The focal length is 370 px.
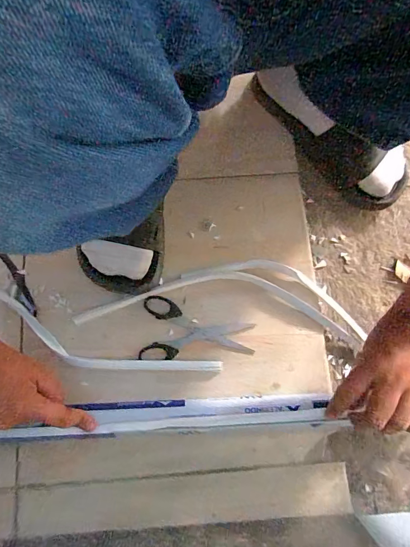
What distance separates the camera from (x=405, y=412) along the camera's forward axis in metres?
0.370

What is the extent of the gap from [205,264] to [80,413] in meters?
0.246

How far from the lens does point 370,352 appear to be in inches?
16.48

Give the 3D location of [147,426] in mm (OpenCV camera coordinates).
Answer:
(-69, 181, 427)

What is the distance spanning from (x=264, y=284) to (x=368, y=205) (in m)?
0.198

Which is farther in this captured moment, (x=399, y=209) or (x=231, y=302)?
(x=399, y=209)

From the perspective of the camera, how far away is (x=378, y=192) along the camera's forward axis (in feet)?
1.794

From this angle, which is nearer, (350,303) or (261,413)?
(261,413)

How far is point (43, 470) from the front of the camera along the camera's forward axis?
0.447 meters

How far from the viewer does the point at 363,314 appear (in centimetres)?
52.9

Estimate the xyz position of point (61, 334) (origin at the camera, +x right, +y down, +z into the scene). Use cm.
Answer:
(-19.0, 8.3, 47.9)

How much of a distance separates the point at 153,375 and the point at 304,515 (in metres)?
0.243

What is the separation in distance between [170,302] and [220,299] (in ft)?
0.223

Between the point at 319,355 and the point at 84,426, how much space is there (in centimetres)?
30.5

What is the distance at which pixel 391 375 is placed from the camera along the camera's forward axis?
38.0 centimetres

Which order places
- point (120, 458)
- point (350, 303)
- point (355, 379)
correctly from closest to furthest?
point (355, 379)
point (120, 458)
point (350, 303)

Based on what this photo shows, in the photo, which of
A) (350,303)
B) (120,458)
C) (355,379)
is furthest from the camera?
(350,303)

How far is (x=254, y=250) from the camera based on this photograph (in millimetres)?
528

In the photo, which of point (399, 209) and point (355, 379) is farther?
point (399, 209)

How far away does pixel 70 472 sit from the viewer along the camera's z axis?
452 mm

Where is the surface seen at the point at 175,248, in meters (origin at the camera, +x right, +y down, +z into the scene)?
(-0.043, -0.032, 0.518)

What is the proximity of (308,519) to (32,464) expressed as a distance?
338 millimetres

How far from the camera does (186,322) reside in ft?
1.611
